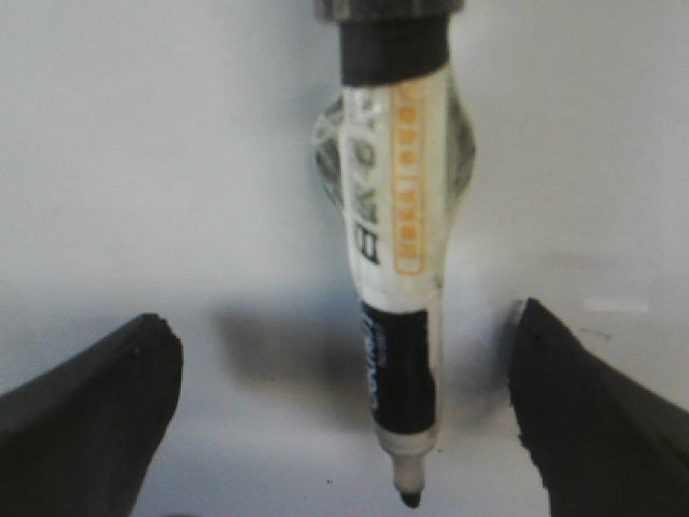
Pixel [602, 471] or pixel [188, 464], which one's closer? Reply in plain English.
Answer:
That's pixel [602, 471].
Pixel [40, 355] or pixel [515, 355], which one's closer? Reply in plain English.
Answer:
That's pixel [515, 355].
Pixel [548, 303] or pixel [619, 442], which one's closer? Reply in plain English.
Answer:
That's pixel [619, 442].
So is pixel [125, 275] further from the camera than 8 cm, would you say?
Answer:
yes
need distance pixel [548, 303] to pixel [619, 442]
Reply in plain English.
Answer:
It comes to 5.5 cm.
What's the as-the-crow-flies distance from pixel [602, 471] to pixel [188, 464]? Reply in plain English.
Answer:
Close to 12.6 cm.
